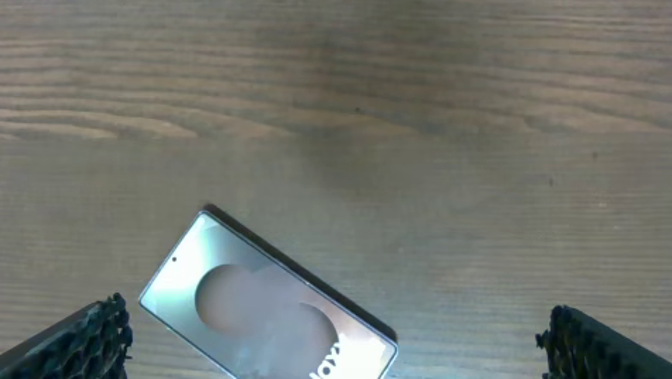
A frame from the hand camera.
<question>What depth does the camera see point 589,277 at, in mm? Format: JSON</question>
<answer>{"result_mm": 309}</answer>
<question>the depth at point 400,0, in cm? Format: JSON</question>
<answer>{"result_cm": 34.7}</answer>
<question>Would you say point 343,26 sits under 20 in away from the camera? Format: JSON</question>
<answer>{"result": true}</answer>
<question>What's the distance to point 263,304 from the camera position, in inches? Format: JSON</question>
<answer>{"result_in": 12.1}</answer>
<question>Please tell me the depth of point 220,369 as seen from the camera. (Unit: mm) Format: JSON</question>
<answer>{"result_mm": 311}</answer>
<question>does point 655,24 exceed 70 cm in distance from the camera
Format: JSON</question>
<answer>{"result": false}</answer>
